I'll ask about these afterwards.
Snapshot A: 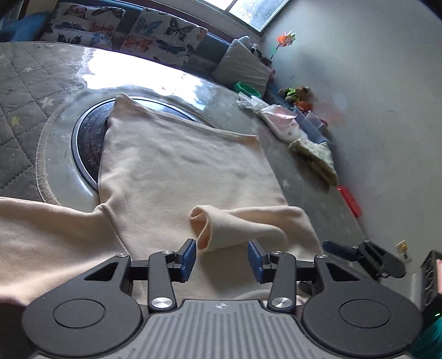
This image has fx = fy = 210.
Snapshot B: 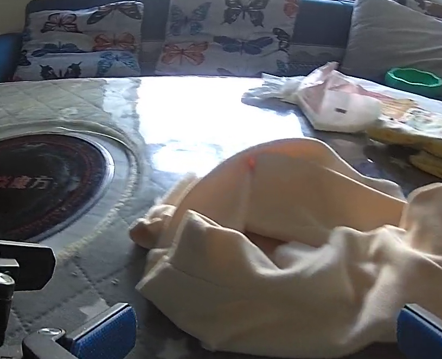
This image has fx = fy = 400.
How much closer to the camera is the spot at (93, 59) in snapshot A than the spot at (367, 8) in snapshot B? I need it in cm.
148.5 centimetres.
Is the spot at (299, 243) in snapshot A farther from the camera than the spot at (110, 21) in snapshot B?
No.
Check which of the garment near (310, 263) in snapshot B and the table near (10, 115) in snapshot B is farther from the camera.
The table.
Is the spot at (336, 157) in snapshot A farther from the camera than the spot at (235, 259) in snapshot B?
Yes.
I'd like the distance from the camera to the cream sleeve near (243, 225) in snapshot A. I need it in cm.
21.1 centimetres.
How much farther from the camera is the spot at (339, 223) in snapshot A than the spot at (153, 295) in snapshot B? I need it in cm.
22.3 centimetres.
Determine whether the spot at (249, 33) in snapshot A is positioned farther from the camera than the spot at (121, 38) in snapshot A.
Yes.
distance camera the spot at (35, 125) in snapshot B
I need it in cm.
50.4 centimetres.
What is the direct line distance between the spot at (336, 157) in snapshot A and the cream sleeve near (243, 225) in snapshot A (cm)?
178.1 centimetres.
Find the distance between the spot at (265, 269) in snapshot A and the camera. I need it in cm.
9.7 centimetres.
